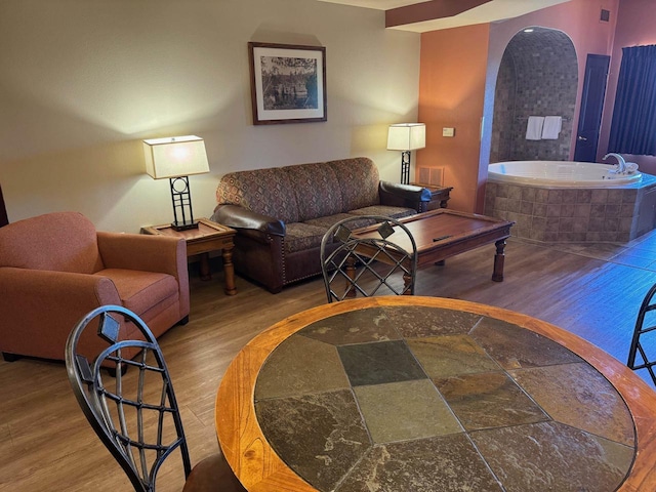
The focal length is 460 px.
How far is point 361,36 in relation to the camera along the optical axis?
4.75 m

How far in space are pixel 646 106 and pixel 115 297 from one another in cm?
738

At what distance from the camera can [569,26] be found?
5.83 m

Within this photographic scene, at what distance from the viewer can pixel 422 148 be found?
17.1 ft

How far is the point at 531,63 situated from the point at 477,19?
8.56ft

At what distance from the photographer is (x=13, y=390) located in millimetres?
2498

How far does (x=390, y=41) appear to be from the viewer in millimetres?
5023

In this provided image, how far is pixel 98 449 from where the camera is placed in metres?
2.06

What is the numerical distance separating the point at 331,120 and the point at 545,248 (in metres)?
2.60

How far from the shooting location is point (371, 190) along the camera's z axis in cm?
483

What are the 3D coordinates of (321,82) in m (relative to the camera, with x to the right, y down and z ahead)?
(-0.07, -1.62, 4.52)

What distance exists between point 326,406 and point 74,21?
3.27 metres

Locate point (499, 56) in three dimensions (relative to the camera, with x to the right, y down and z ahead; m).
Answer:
(1.83, -2.01, 4.85)

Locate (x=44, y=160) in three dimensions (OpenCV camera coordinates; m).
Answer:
(-1.98, -0.60, 3.18)

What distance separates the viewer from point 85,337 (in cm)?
249

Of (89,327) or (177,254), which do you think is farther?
(177,254)

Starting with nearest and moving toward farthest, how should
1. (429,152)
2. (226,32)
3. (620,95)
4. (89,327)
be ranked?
(89,327), (226,32), (429,152), (620,95)

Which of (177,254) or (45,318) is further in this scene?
(177,254)

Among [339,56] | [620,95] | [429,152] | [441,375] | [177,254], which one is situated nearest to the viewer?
[441,375]

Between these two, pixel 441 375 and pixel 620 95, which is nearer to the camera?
pixel 441 375

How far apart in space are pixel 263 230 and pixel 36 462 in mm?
1982

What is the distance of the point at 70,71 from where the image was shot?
3186mm

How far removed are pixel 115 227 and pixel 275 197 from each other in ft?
4.40
